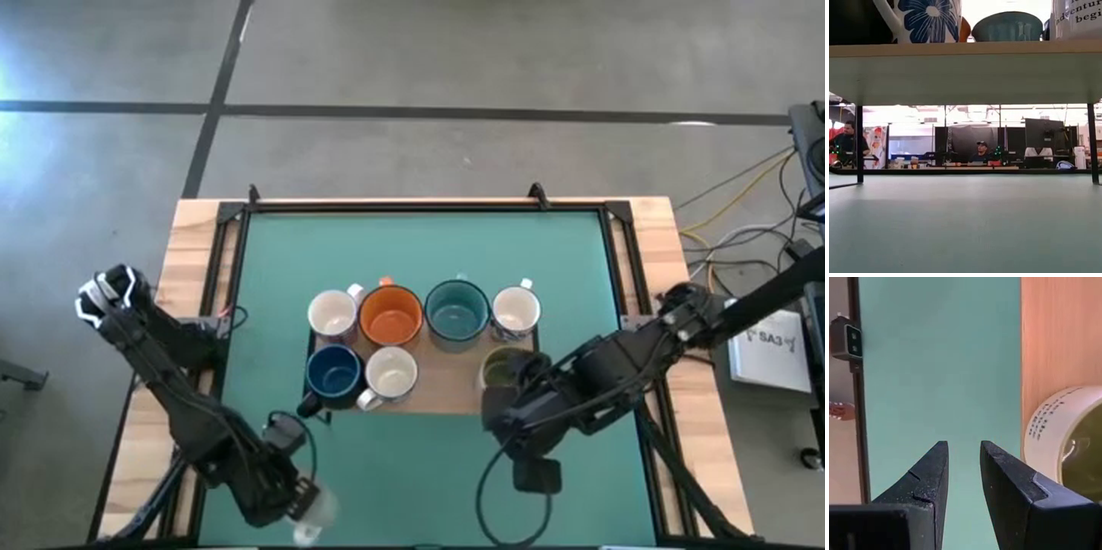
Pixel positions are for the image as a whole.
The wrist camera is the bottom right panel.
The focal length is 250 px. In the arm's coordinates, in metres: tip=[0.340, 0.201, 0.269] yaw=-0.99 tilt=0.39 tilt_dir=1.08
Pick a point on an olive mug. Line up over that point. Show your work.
Olive mug: at (1099, 448)
Where the gripper would land: (986, 421)
Offset right in the image ≈ 0.104 m
Offset up in the image ≈ -0.015 m
Image right, in the arm's axes = (cos(yaw), sin(yaw)) = (cos(-0.99), sin(-0.99)) = (0.549, -0.836)
Image up, in the arm's axes = (-sin(yaw), cos(yaw)) = (0.836, 0.549)
Move = offset right × image right + offset up × image up = 0.104 × (0.549, -0.836) + (-0.015) × (0.836, 0.549) = (0.045, -0.095) m
Goal = tip + move = (0.340, 0.201) + (0.045, -0.095) = (0.385, 0.106) m
Distance to move = √(0.045² + (-0.095)²) = 0.105 m
Already lined up (within 0.02 m)? 0.105 ≥ 0.02, so no
